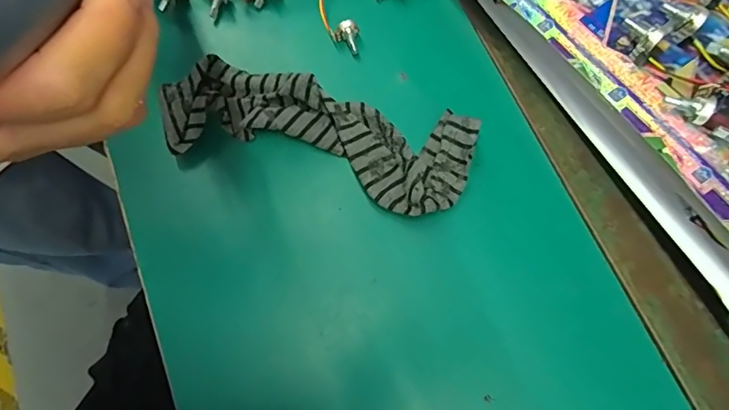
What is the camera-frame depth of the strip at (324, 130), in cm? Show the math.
Opposite edges: (159, 92), (468, 173)
Real span across the view ≈ 23.0 cm
Span in the image = sqrt((468 - 159)^2 + (173 - 92)^2) = 319 px
Focal length ≈ 460 px
Depth = focal length * real span / span in the image = 460 * 23.0 / 319 = 33.2 cm
